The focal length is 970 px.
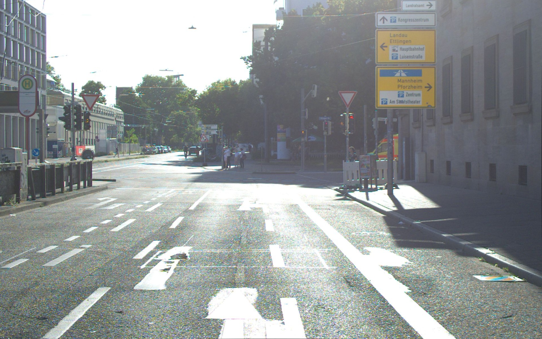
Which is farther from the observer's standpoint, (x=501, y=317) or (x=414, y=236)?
(x=414, y=236)

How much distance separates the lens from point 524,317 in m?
8.94

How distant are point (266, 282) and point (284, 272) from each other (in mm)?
984

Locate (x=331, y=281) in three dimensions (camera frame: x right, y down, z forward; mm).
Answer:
(726, 1334, 11240)

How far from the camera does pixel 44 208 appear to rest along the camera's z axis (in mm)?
23798

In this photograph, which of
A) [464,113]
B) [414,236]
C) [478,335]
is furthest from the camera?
[464,113]

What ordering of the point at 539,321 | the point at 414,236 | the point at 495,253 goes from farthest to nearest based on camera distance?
the point at 414,236 → the point at 495,253 → the point at 539,321

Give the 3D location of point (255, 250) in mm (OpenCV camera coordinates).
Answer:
(-205, 1274, 14742)

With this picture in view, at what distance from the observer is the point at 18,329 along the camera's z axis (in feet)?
26.7

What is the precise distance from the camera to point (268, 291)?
34.3ft

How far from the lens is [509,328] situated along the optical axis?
843cm

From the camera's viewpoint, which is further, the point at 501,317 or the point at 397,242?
the point at 397,242

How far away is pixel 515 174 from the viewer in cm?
2785

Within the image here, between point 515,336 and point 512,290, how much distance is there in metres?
2.83

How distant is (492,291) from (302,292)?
2124mm

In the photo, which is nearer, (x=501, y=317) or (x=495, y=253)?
(x=501, y=317)

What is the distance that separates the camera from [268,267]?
12638 millimetres

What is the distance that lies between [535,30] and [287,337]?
1969 centimetres

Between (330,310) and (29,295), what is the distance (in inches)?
125

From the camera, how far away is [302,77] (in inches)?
3143

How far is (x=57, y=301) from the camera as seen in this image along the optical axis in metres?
9.61

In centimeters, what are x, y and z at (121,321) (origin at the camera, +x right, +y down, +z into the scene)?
(-131, 137, 857)

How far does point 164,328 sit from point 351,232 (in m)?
9.89
